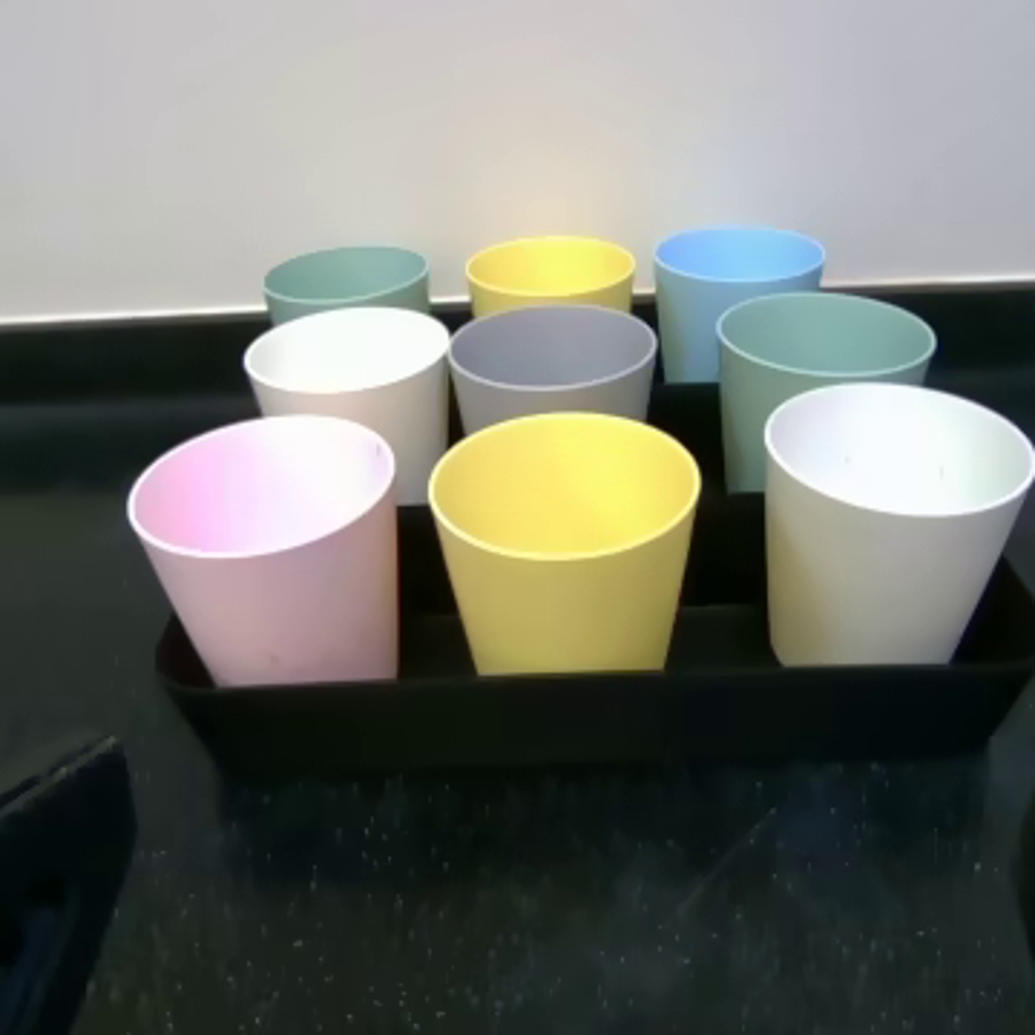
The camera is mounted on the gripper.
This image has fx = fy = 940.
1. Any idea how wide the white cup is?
That'd be about 6.4 centimetres.
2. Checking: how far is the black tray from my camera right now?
The black tray sits about 26.5 centimetres away.
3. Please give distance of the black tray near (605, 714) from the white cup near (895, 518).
Around 9.5 centimetres.
